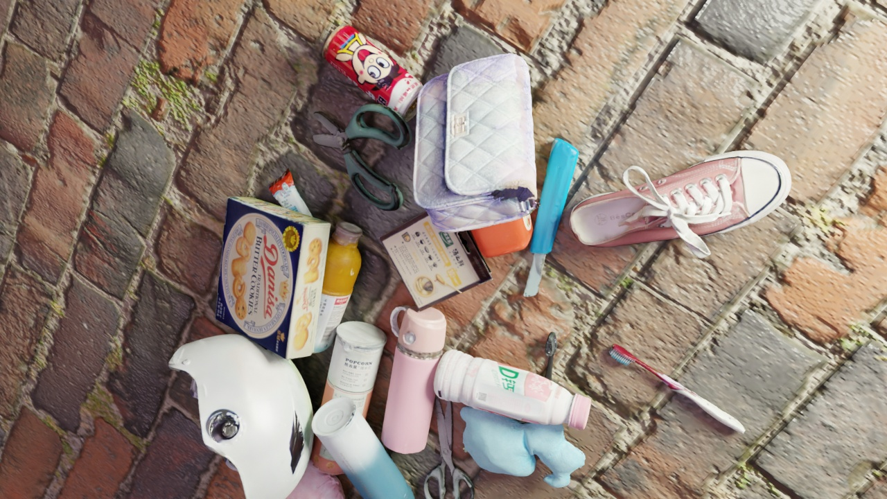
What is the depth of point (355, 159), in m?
0.819
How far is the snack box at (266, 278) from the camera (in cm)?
86.2
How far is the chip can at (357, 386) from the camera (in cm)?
90.5
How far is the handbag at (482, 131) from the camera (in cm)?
71.2
